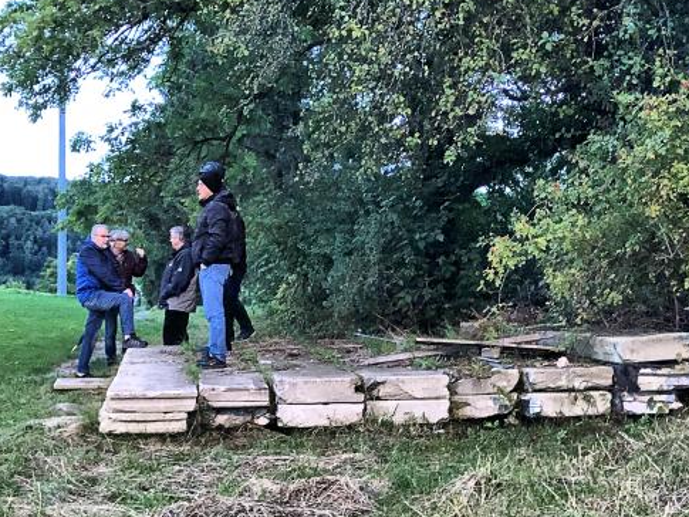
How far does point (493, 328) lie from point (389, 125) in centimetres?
200

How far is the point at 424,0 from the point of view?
6273mm

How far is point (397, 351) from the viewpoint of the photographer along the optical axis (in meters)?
6.91

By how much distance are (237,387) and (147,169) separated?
7523 millimetres

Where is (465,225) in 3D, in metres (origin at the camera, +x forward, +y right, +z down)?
(9.35, 1.37, -0.38)

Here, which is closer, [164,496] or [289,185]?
[164,496]

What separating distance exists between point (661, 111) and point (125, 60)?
7.72 m

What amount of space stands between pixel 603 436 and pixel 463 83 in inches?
126

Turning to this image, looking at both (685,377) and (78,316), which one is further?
(78,316)

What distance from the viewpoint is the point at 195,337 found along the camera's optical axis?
12.4m

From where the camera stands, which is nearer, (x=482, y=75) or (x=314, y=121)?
(x=482, y=75)

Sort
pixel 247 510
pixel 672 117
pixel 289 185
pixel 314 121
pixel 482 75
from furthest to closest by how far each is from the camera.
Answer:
pixel 289 185, pixel 314 121, pixel 482 75, pixel 672 117, pixel 247 510

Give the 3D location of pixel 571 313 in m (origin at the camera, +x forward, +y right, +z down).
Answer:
(6.77, 1.88, 0.45)

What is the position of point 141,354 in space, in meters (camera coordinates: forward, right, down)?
(7.05, -1.74, 0.82)

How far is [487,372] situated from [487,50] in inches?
110

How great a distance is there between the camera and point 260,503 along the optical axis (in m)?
4.00

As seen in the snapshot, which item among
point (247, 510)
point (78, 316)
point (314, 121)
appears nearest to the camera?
point (247, 510)

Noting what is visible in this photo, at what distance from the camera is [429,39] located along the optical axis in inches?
271

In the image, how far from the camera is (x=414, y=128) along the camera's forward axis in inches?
314

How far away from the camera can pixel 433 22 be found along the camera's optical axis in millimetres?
6713

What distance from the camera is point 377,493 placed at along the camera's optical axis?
13.9 feet

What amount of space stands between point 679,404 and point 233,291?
4701 mm

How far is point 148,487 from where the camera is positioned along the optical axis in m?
4.26
